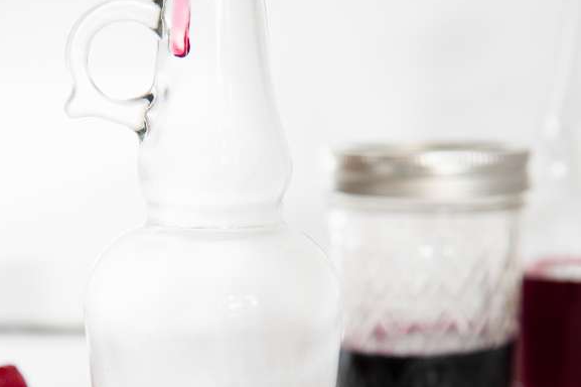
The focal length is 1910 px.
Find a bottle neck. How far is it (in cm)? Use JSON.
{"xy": [213, 93], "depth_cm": 54.7}
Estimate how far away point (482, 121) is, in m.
0.870
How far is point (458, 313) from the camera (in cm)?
68.0
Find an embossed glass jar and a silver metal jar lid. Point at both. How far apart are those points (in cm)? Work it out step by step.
Embossed glass jar: at (428, 287), depth: about 68.0 cm
Silver metal jar lid: at (433, 171), depth: about 66.2 cm
Offset across the image: about 4.0 cm
Depth offset = 68.0 - 66.2 = 1.8 cm
Total distance = sqrt(offset across the image^2 + depth offset^2) = sqrt(4.0^2 + 1.8^2) = 4.4 cm
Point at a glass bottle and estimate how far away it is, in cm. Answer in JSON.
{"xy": [206, 272], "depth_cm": 55.4}
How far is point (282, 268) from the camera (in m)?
0.560
